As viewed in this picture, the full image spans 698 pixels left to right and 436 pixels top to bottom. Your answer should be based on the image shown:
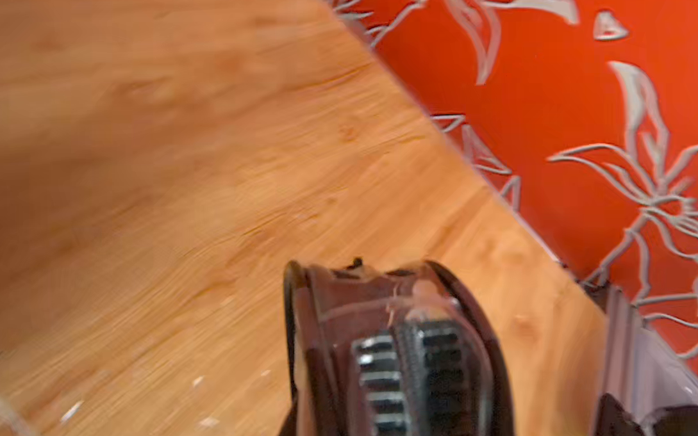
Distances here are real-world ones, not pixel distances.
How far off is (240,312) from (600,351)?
1.558ft

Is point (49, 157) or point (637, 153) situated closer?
point (49, 157)

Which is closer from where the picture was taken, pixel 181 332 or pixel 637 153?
pixel 181 332

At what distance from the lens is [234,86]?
1.594 feet

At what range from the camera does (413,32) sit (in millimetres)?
700

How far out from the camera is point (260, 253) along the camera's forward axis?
1.302 feet

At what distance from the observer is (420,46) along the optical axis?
0.702 meters

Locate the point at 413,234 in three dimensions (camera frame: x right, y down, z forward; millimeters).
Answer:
(78, 16, 502)

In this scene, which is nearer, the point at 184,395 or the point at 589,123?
the point at 184,395

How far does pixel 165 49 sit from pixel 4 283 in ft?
0.852

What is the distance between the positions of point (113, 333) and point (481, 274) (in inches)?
14.91

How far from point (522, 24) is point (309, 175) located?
39.5 cm

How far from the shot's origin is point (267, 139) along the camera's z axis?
46.9 cm

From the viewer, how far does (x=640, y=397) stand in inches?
21.62

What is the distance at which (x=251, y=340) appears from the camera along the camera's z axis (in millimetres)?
356

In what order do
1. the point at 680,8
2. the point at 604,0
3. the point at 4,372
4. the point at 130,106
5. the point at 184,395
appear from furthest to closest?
the point at 604,0 > the point at 680,8 > the point at 130,106 > the point at 184,395 > the point at 4,372

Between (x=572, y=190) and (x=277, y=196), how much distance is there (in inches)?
18.79

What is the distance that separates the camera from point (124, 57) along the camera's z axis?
43.6cm

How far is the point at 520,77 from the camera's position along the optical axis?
0.624m

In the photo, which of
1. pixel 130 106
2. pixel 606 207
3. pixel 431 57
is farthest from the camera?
pixel 431 57

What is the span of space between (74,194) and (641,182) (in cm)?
67.5

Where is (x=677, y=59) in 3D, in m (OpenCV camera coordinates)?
(0.432, -0.194, 0.496)

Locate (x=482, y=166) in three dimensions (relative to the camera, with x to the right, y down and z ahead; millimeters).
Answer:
(236, -87, 724)
